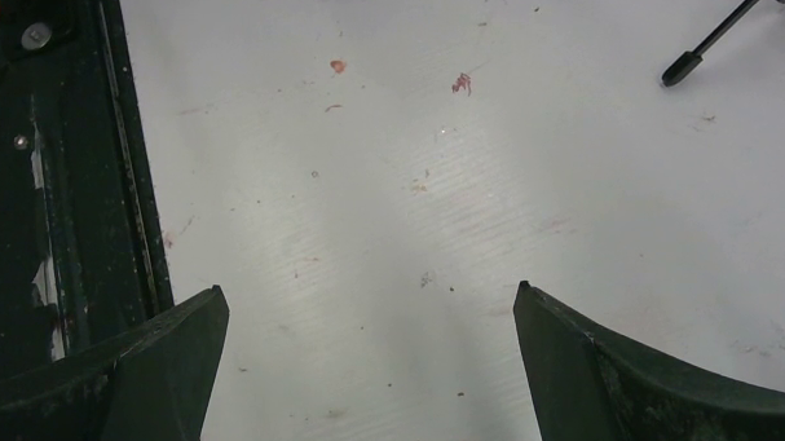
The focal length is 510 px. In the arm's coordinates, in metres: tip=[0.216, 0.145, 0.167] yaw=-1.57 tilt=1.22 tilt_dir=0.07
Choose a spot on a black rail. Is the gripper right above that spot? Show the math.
Black rail: pixel (51, 180)
Where the gripper would land: (428, 358)
Offset right in the image: about -0.289 m
Offset up in the image: about 0.141 m
Image right, in the arm's axes = (cos(yaw), sin(yaw)) = (cos(-1.57), sin(-1.57)) = (0.001, -1.000)
Image up, in the arm's axes = (-sin(yaw), cos(yaw)) = (1.000, 0.001)
Move = offset right * image right + offset up * image up = -0.289 * (0.001, -1.000) + 0.141 * (1.000, 0.001) = (0.141, 0.289) m
New position = tip + move = (0.216, 0.145) + (0.141, 0.289) = (0.357, 0.434) m
Length of the move = sqrt(0.141^2 + 0.289^2) = 0.322 m
Lined up (within 0.02 m)? 0.322 >= 0.02, so no
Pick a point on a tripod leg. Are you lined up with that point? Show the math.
Tripod leg: pixel (713, 40)
Where the gripper would land: (428, 358)
Offset right in the image: about 0.176 m
Offset up in the image: about 0.172 m
Image right, in the arm's axes = (cos(yaw), sin(yaw)) = (cos(-1.57), sin(-1.57)) = (0.001, -1.000)
Image up, in the arm's axes = (-sin(yaw), cos(yaw)) = (1.000, 0.001)
Move = offset right * image right + offset up * image up = 0.176 * (0.001, -1.000) + 0.172 * (1.000, 0.001) = (0.172, -0.176) m
New position = tip + move = (0.216, 0.145) + (0.172, -0.176) = (0.388, -0.031) m
Length of the move = sqrt(0.172^2 + (-0.176)^2) = 0.246 m
Lined up (within 0.02 m)? 0.246 >= 0.02, so no
